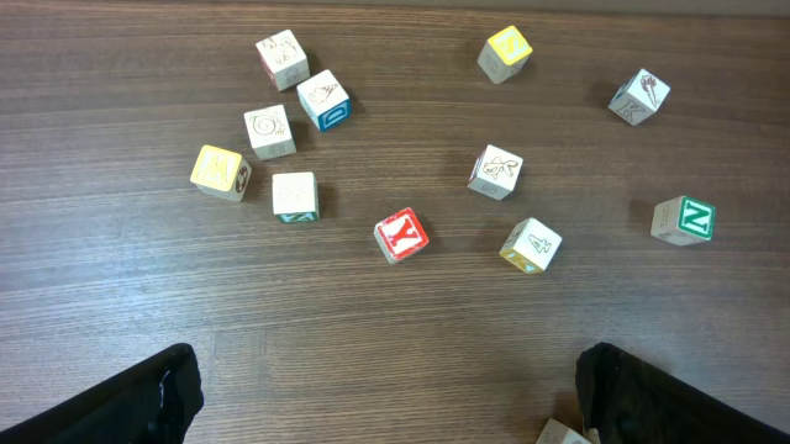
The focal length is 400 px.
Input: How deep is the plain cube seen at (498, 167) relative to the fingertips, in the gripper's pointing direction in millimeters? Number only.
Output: 227
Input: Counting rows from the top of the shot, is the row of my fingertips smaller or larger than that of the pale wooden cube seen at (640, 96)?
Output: larger
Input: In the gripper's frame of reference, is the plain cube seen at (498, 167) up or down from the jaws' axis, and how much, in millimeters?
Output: 25 down
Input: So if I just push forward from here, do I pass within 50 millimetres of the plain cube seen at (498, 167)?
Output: no
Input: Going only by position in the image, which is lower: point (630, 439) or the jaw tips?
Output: point (630, 439)
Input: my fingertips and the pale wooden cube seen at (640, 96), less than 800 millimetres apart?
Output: yes
